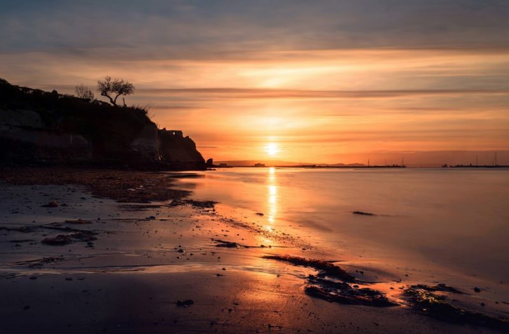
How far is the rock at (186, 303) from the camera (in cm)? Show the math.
Endpoints: (176, 304), (194, 302)
Real size ~ 20.4 cm
Size in the image = sqrt((194 - 176)**2 + (304 - 302)**2) = 18 px
Focal length ~ 380 px
Depth = focal length * real size / size in the image = 380 * 20.4 / 18 = 430.7 cm
